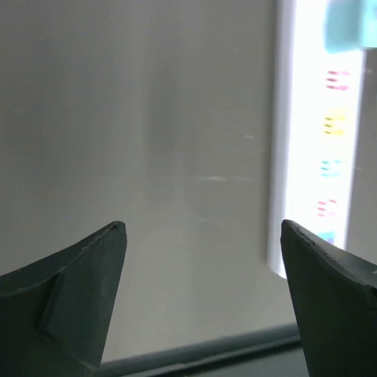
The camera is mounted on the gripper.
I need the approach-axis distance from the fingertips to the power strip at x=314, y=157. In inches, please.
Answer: ~5.2 in
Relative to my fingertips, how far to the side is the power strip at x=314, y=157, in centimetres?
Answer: right by 10.7 cm
